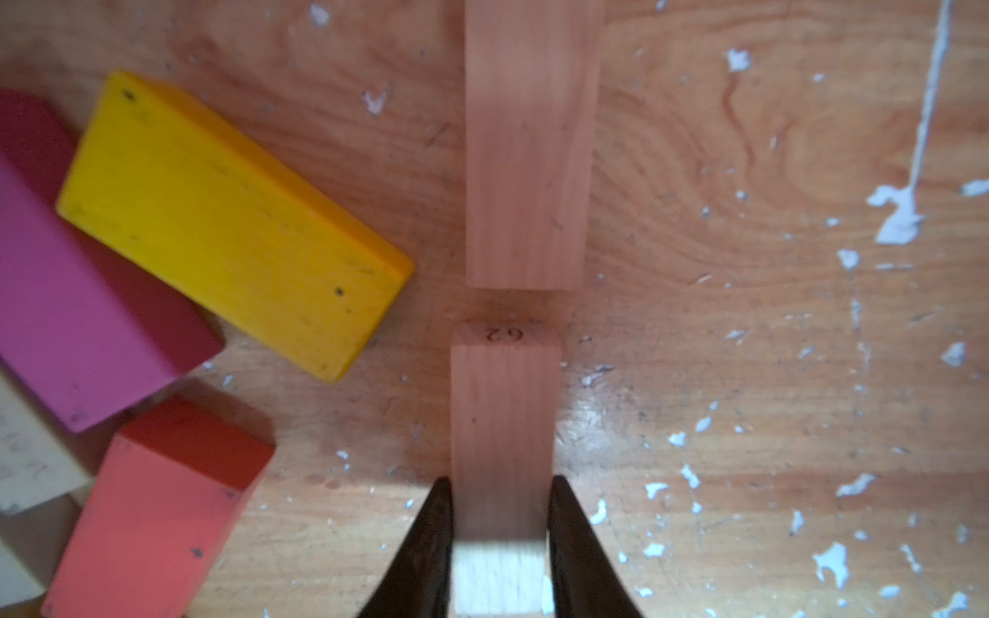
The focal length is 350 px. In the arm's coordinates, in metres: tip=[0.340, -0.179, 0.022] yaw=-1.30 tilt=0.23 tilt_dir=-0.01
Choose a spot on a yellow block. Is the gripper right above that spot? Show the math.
Yellow block: pixel (229, 224)
Going straight down, the gripper lands at: (500, 494)
Error right in the picture ≈ -0.054 m
Error up in the picture ≈ 0.069 m
Picture right, in the arm's axes = (cos(yaw), sin(yaw)) = (cos(-1.30), sin(-1.30)) = (0.267, -0.964)
Picture up, in the arm's axes = (-sin(yaw), cos(yaw)) = (0.964, 0.267)
Move = error right × picture right + error up × picture up = -0.054 × (0.267, -0.964) + 0.069 × (0.964, 0.267) = (0.052, 0.070) m
New position = tip + move = (0.340, -0.179) + (0.052, 0.070) = (0.392, -0.109) m
Length of the move = √(0.052² + 0.070²) = 0.087 m
Lined up (within 0.02 m)? 0.087 ≥ 0.02, so no
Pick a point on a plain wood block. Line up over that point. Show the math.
Plain wood block: pixel (502, 417)
Going straight down, the gripper lands at: (500, 494)
Error right in the picture ≈ 0.000 m
Error up in the picture ≈ 0.028 m
Picture right, in the arm's axes = (cos(yaw), sin(yaw)) = (cos(-1.30), sin(-1.30)) = (0.267, -0.964)
Picture up, in the arm's axes = (-sin(yaw), cos(yaw)) = (0.964, 0.267)
Move = error right × picture right + error up × picture up = 0.000 × (0.267, -0.964) + 0.028 × (0.964, 0.267) = (0.027, 0.007) m
New position = tip + move = (0.340, -0.179) + (0.027, 0.007) = (0.367, -0.172) m
Length of the move = √(0.027² + 0.007²) = 0.028 m
Lined up to begin with (within 0.02 m)? 0.028 ≥ 0.02, so no
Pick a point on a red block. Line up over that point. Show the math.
Red block: pixel (155, 514)
Going straight down, the gripper lands at: (500, 494)
Error right in the picture ≈ -0.082 m
Error up in the picture ≈ 0.006 m, after correcting for the viewing angle (in raw pixels, the point is below the landing spot)
Picture right, in the arm's axes = (cos(yaw), sin(yaw)) = (cos(-1.30), sin(-1.30)) = (0.267, -0.964)
Picture up, in the arm's axes = (-sin(yaw), cos(yaw)) = (0.964, 0.267)
Move = error right × picture right + error up × picture up = -0.082 × (0.267, -0.964) + 0.006 × (0.964, 0.267) = (-0.016, 0.081) m
New position = tip + move = (0.340, -0.179) + (-0.016, 0.081) = (0.324, -0.098) m
Length of the move = √((-0.016)² + 0.081²) = 0.083 m
Lined up to begin with (within 0.02 m)? 0.083 ≥ 0.02, so no
